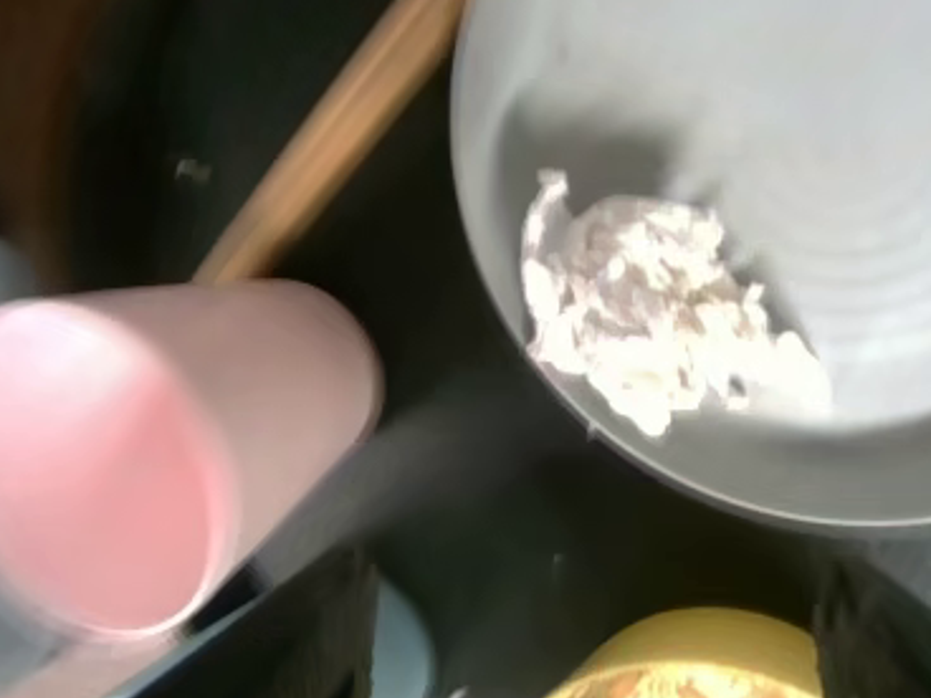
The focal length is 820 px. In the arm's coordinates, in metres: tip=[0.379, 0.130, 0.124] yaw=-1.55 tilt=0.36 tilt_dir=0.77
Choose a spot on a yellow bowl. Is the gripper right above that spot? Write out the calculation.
Yellow bowl: at (734, 641)
Where the gripper would land: (711, 344)
Offset right in the picture ~ 0.010 m
Offset up in the picture ~ -0.076 m
Picture right, in the arm's axes = (cos(yaw), sin(yaw)) = (cos(-1.55), sin(-1.55)) = (0.021, -1.000)
Picture up, in the arm's axes = (-sin(yaw), cos(yaw)) = (1.000, 0.021)
Move = offset right * picture right + offset up * picture up = 0.010 * (0.021, -1.000) + (-0.076) * (1.000, 0.021) = (-0.076, -0.012) m
New position = tip + move = (0.379, 0.130) + (-0.076, -0.012) = (0.303, 0.118) m
Length of the move = sqrt((-0.076)**2 + (-0.012)**2) = 0.077 m
Lined up (within 0.02 m)? 0.077 >= 0.02, so no
